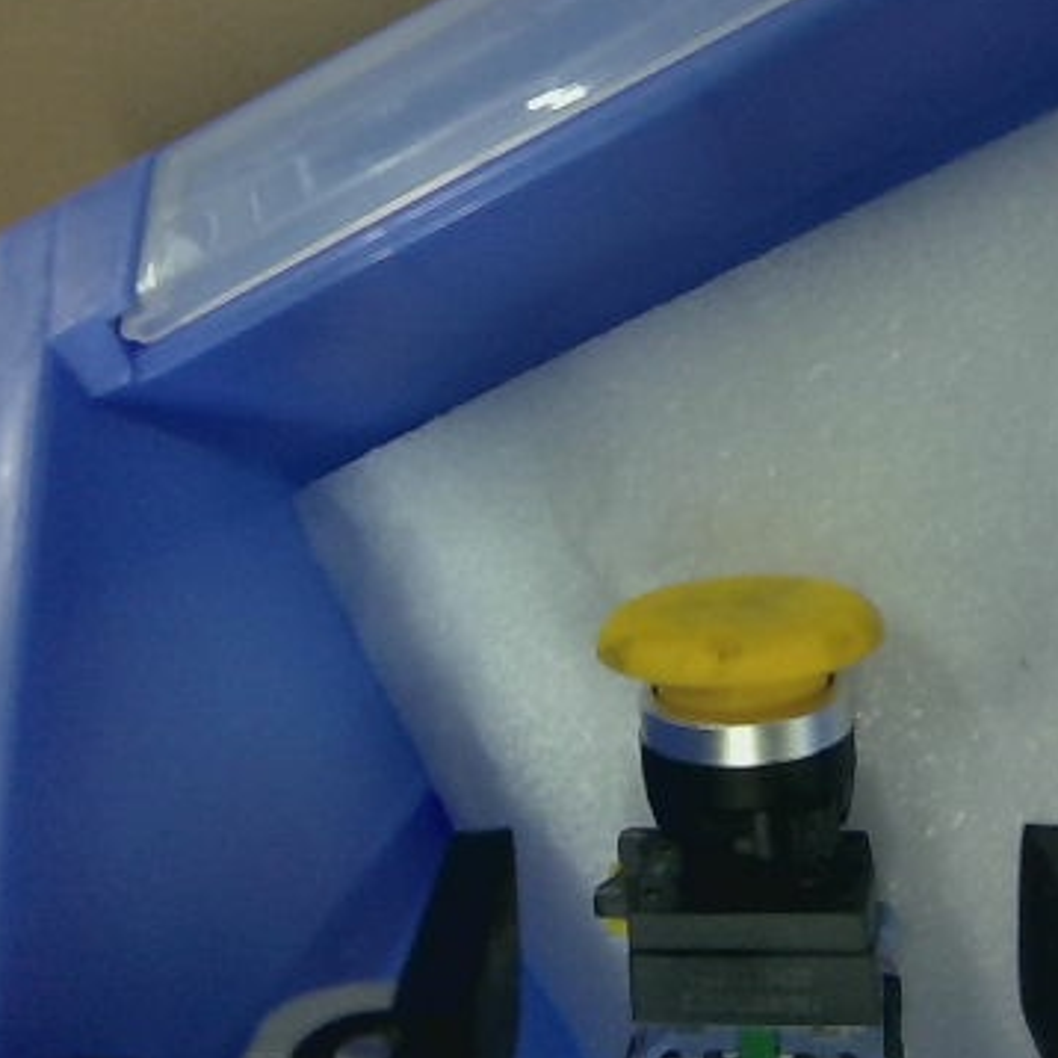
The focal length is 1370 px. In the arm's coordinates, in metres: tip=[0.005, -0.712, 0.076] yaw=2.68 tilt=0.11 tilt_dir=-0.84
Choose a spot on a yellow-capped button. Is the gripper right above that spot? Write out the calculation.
Yellow-capped button: pixel (737, 704)
Going straight down, the gripper lands at: (765, 833)
Gap right in the picture ≈ -0.004 m
Gap up in the picture ≈ 0.016 m
Picture right, in the arm's axes = (cos(yaw), sin(yaw)) = (cos(2.68), sin(2.68)) = (-0.895, 0.445)
Picture up, in the arm's axes = (-sin(yaw), cos(yaw)) = (-0.445, -0.895)
Move = gap right × picture right + gap up × picture up = -0.004 × (-0.895, 0.445) + 0.016 × (-0.445, -0.895) = (-0.004, -0.016) m
Target = tip + move = (0.005, -0.712) + (-0.004, -0.016) = (0.001, -0.728) m
Distance to move = √((-0.004)² + (-0.016)²) = 0.016 m
Lined up (within 0.02 m)? 0.016 < 0.02, so yes
